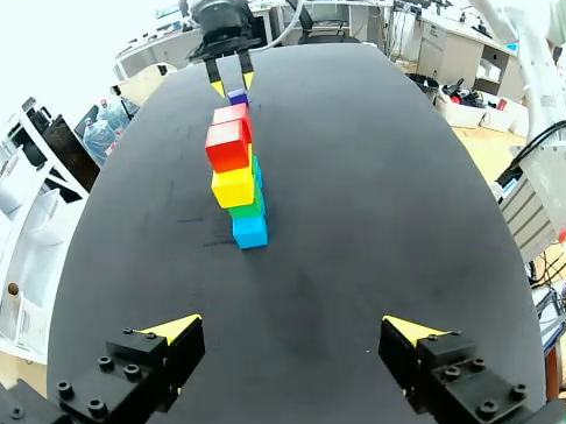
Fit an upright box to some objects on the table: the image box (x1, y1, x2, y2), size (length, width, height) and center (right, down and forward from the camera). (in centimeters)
- blue block: [233, 217, 268, 249]; [3.3, 1.7, 3.3]; [-3.2, 2.3, 25.2] cm

